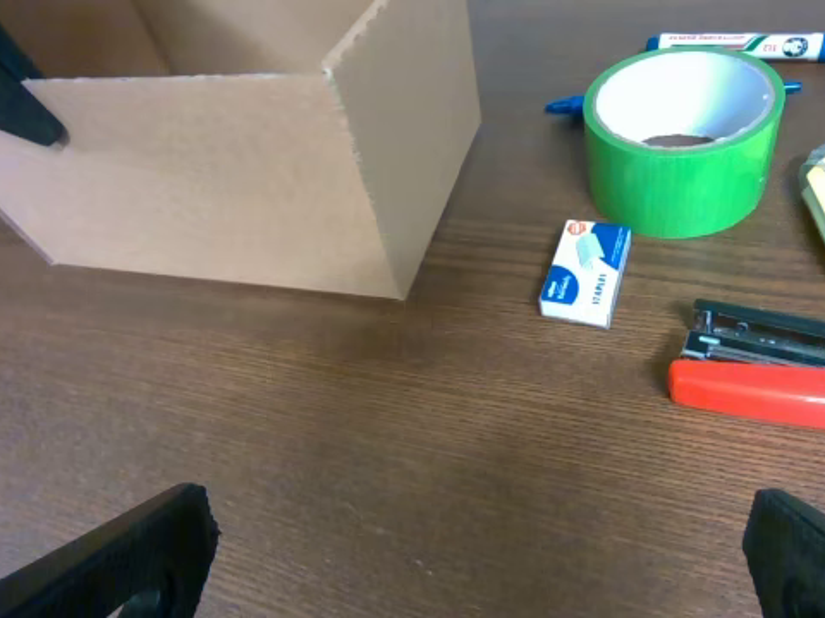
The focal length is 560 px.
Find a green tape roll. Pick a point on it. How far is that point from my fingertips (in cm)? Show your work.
Where the fingertips would meet: at (480, 511), depth ≈ 9.5 cm
Green tape roll: at (679, 191), depth ≈ 25.2 cm
Forward = object depth − fingertip depth = 25.2 − 9.5 = 15.7 cm
Right of the fingertips ≈ 9.0 cm
Down from the fingertips ≈ -8.7 cm
Distance = √(forward² + right² + down²) = √(15.7² + 9.0² + (-8.7)²) = 20.1 cm
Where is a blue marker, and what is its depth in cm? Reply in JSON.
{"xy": [817, 45], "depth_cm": 32.5}
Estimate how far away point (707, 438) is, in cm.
21.0
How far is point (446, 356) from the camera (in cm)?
26.0
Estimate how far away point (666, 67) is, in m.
0.29
